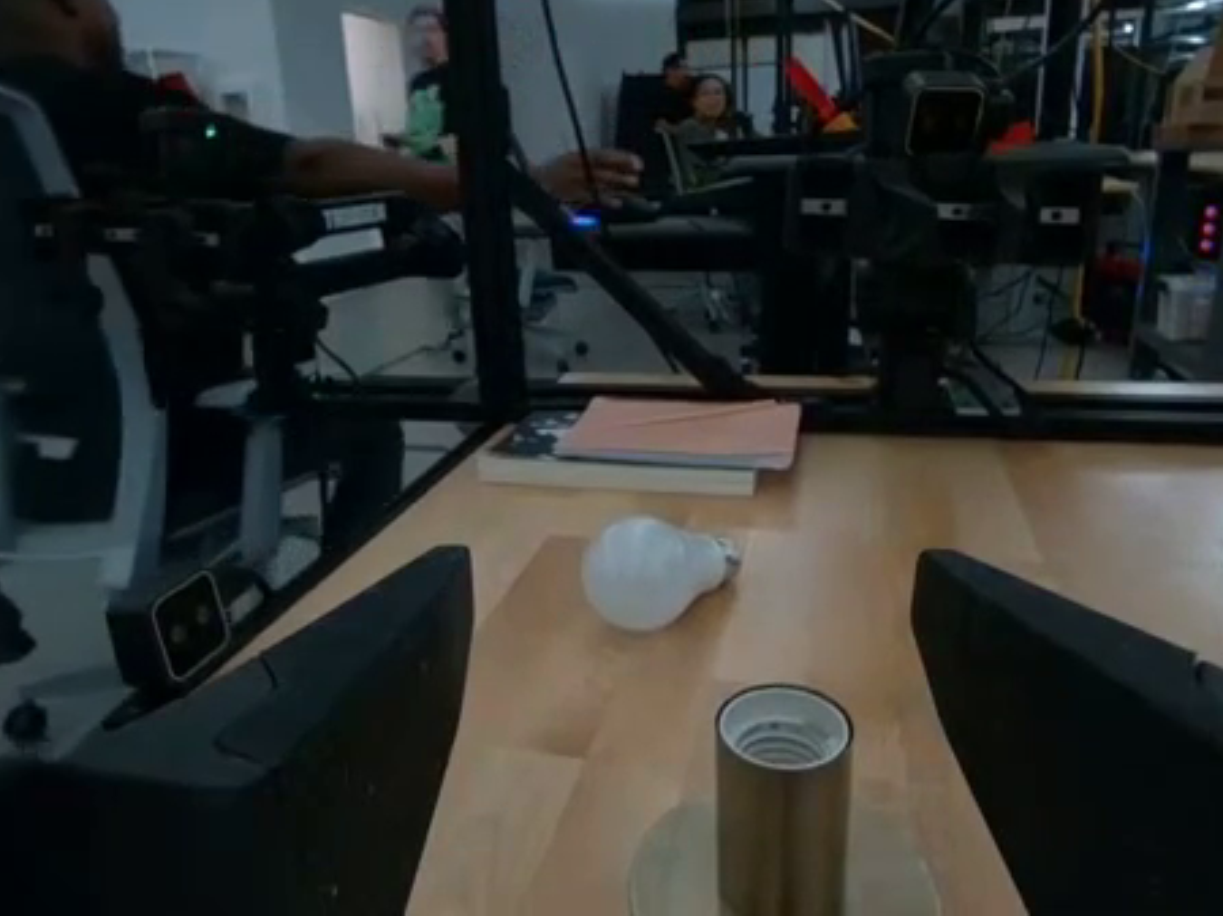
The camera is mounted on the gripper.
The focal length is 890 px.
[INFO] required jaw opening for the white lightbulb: 6.4 cm
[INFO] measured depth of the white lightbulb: 45.2 cm
